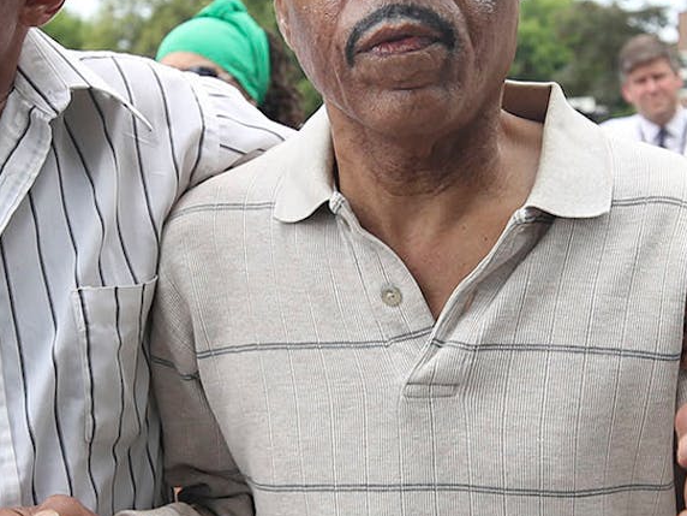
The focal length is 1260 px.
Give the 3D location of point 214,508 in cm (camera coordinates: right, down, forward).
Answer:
(-19, 37, 187)

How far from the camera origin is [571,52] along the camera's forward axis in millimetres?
74385

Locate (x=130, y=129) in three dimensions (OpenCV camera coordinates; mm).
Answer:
(-318, -191, 1880)

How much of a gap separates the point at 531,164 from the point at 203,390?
0.57 meters

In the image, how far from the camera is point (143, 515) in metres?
1.71

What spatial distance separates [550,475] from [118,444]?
2.00 feet

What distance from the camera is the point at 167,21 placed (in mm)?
50215

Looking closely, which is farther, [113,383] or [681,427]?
[113,383]

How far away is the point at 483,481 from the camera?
5.14 feet

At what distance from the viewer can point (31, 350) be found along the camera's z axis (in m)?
1.68

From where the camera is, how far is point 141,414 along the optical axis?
1810 mm

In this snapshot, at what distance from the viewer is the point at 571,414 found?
5.13 feet

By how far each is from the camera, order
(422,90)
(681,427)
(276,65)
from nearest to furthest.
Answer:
(681,427)
(422,90)
(276,65)

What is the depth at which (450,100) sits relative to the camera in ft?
5.43

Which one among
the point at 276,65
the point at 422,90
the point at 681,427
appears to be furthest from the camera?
the point at 276,65

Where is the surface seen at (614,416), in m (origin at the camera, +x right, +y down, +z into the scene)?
(0.33, 0.20, 1.57)

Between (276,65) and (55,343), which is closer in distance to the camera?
(55,343)

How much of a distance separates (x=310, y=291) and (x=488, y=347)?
0.25 meters

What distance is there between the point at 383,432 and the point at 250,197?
40 cm

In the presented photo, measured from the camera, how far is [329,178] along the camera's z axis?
176 cm

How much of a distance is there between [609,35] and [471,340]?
73.3 m

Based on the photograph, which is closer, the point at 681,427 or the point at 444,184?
the point at 681,427

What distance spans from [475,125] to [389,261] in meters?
0.23
